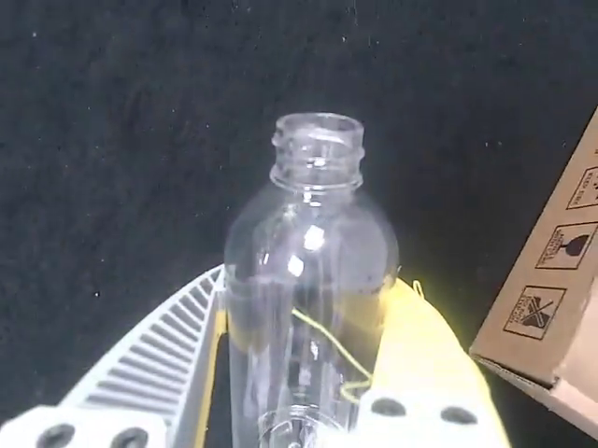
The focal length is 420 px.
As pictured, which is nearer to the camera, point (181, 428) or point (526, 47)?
point (181, 428)

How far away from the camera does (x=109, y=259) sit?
0.181 m

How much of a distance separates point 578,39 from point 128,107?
23.1 centimetres

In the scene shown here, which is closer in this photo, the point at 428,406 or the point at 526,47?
the point at 428,406

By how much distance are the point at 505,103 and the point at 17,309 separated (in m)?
0.242

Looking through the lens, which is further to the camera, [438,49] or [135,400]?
[438,49]

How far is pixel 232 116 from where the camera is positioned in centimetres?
19.5

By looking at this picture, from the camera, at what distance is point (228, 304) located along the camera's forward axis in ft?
0.377

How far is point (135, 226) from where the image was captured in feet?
0.603

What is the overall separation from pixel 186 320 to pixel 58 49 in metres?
0.151

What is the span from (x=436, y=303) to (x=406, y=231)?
36 mm

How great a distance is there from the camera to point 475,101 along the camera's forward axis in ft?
0.692

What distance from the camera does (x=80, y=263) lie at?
0.180 meters

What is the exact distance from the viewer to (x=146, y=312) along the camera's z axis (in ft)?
0.592

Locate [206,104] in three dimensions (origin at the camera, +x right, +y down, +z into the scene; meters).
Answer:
(-0.037, -0.052, 0.194)

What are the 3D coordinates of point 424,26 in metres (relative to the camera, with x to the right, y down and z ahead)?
(0.068, -0.095, 0.212)

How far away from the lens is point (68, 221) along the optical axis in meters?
0.181
